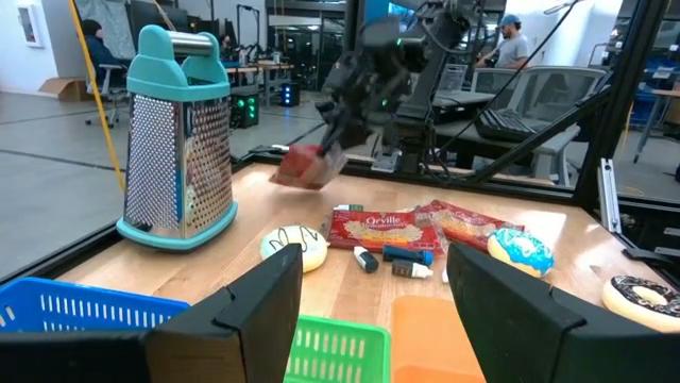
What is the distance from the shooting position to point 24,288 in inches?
11.11

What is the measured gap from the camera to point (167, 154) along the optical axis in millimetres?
388

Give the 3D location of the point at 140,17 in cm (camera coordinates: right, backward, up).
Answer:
(-243.6, -410.4, 213.8)

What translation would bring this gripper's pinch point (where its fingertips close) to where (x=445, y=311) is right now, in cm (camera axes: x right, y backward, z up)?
(7.6, -17.9, -7.8)

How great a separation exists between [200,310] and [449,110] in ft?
3.876

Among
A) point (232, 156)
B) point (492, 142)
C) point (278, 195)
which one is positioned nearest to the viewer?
point (278, 195)

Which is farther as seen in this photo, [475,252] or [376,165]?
[376,165]

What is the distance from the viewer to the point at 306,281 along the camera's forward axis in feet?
1.333

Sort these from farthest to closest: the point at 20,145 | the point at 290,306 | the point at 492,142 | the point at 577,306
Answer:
1. the point at 20,145
2. the point at 492,142
3. the point at 290,306
4. the point at 577,306

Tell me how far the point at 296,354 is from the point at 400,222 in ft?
0.975

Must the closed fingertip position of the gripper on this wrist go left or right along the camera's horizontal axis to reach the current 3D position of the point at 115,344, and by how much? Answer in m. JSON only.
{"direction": "left", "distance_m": 0.034}

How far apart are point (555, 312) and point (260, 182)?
26.30 inches

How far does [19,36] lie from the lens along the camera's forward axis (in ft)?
15.606

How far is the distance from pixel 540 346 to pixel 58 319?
36.3cm

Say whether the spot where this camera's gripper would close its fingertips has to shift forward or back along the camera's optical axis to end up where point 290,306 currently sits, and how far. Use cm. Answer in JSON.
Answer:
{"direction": "back", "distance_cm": 2.1}

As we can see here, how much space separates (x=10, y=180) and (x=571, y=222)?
3.649m

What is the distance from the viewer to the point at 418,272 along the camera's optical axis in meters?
0.425

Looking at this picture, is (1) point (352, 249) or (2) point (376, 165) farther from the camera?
(2) point (376, 165)

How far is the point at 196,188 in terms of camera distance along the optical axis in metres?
0.417

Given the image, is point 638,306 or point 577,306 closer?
point 577,306

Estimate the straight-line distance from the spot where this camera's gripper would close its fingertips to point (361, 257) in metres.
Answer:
0.337

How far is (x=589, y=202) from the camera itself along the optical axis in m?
0.685

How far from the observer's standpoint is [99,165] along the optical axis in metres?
3.116

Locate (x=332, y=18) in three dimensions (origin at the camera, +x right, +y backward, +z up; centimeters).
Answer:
(-16.4, -518.4, 266.8)

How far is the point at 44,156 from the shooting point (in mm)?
3202

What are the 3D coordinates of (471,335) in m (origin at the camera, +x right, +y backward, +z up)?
(0.034, -0.092, -0.038)
